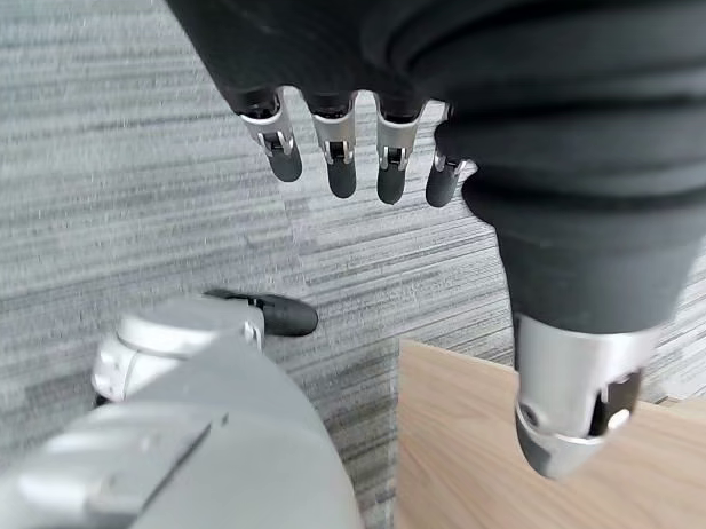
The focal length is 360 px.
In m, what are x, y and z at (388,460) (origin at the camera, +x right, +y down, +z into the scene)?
(0.066, 0.363, 0.643)

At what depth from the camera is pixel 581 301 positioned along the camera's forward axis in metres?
0.061

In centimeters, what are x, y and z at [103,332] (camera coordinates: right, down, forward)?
(-36.4, 10.0, 53.5)

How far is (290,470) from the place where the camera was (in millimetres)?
118

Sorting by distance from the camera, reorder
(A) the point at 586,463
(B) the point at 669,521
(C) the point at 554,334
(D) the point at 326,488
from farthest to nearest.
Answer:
(A) the point at 586,463 > (B) the point at 669,521 > (D) the point at 326,488 > (C) the point at 554,334

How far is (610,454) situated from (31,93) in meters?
0.817

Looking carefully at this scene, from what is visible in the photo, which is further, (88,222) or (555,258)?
(88,222)

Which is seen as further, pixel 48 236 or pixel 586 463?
pixel 48 236

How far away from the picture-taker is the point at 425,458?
0.512 m

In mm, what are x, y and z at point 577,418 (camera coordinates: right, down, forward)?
(48, 33, 75)

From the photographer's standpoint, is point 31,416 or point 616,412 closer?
point 616,412

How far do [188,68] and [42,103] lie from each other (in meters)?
0.212

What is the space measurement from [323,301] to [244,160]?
0.274m

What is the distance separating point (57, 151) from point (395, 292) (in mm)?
571

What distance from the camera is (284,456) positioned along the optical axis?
12.3 cm

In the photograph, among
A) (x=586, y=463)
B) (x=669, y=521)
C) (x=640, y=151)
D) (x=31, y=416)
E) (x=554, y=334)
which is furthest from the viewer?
(x=31, y=416)

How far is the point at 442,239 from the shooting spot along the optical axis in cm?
73.0

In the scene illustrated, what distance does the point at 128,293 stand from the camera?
552mm

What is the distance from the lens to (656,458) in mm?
231

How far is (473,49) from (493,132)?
0.012 m

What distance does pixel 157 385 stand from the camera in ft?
0.549

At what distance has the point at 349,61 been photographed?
0.073m

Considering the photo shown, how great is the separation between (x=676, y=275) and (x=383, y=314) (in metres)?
0.624
